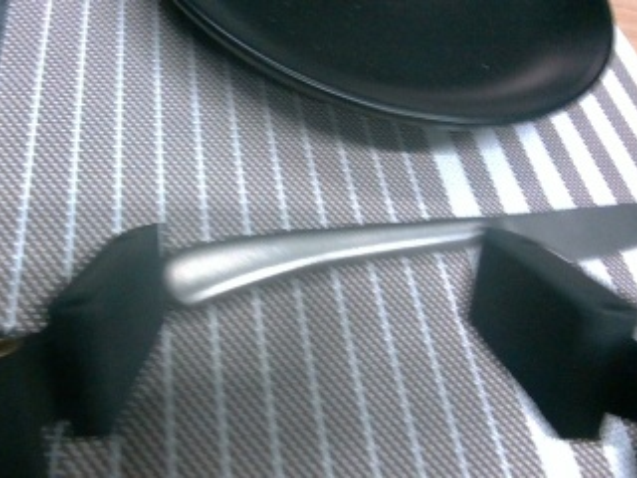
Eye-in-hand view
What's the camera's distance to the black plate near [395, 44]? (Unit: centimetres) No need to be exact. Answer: The depth is 18 centimetres.
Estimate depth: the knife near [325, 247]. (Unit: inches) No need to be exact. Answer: It's 5 inches away.
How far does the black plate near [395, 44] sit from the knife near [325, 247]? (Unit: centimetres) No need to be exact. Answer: Roughly 10 centimetres.
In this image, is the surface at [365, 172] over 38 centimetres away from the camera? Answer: no
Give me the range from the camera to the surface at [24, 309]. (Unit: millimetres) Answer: That's 104 millimetres.
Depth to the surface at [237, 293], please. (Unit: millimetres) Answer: Approximately 124 millimetres.
